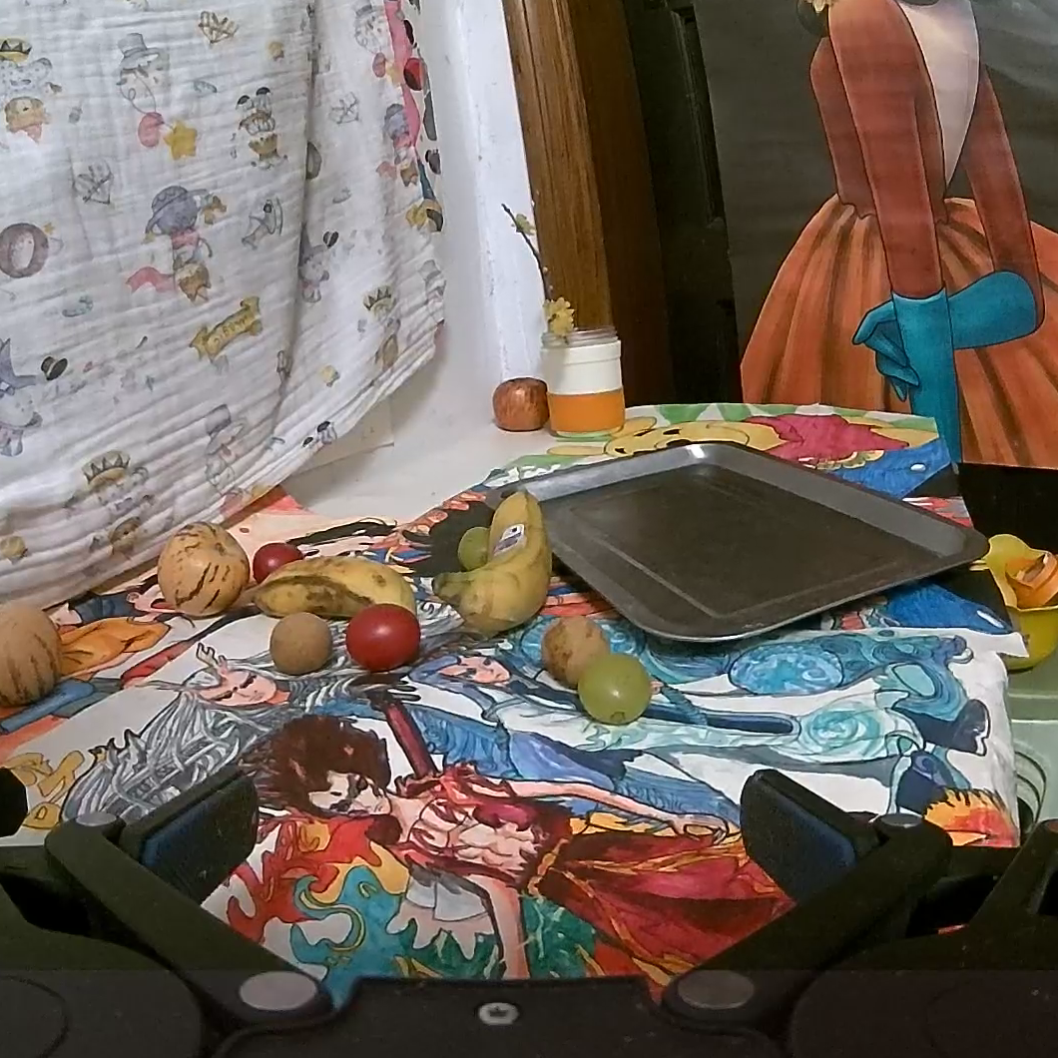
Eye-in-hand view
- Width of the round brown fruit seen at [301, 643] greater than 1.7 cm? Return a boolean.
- true
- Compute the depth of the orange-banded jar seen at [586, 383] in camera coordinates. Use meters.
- Somewhere near 0.722 m.
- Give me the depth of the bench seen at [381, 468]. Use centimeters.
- Around 69.2 cm.
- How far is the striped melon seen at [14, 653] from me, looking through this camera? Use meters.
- Looks like 0.309 m.
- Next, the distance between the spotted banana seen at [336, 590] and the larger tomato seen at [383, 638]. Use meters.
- I get 0.058 m.
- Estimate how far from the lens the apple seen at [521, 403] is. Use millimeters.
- Depth: 791 mm.
